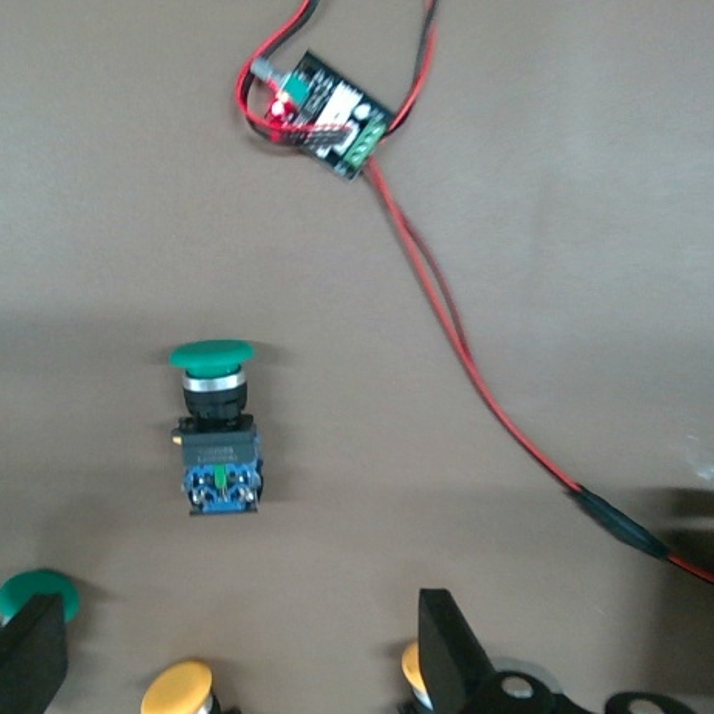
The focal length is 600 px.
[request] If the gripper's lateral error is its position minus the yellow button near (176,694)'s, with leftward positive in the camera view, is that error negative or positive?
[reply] negative
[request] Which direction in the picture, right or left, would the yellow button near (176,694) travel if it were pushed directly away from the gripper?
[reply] left
